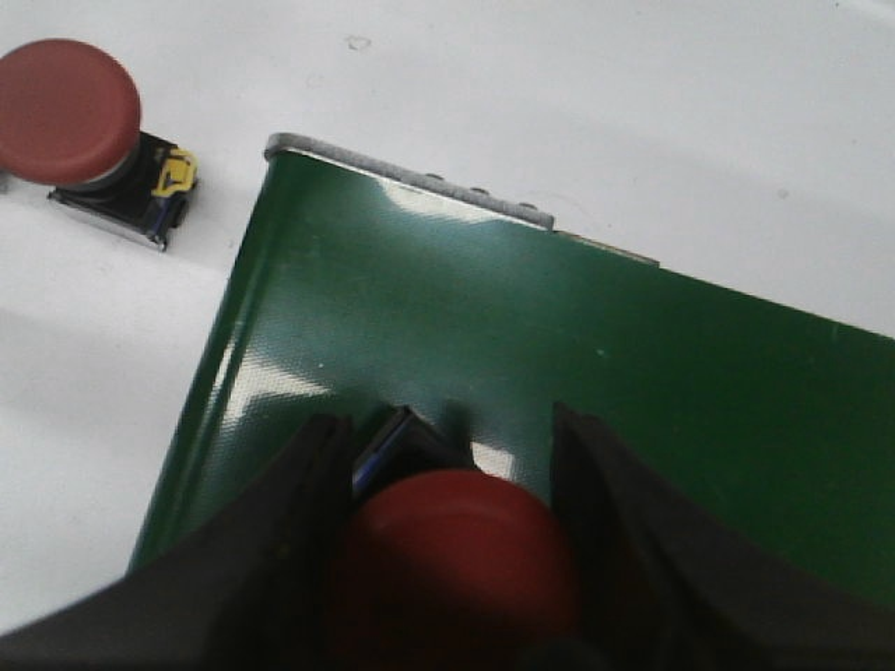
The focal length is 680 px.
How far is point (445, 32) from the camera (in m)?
0.277
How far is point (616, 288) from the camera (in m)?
0.192
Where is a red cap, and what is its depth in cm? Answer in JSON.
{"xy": [70, 104], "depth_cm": 17.2}
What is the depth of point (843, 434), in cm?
19.6
